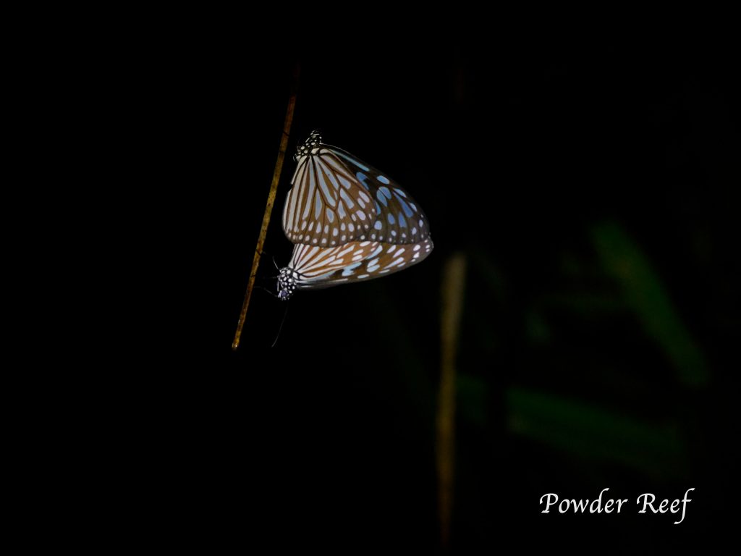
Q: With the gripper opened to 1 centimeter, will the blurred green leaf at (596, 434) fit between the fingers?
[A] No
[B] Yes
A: A
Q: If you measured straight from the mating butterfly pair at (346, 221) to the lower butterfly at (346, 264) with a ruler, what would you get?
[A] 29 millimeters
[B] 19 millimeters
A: B
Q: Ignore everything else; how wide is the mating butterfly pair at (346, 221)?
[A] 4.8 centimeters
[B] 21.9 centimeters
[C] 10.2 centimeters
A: A
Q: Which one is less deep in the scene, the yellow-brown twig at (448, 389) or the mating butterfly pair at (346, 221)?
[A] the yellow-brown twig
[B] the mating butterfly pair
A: B
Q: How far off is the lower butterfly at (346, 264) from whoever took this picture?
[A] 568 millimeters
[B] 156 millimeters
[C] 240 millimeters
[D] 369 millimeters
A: C
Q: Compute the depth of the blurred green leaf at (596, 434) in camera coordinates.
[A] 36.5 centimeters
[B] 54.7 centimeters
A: A
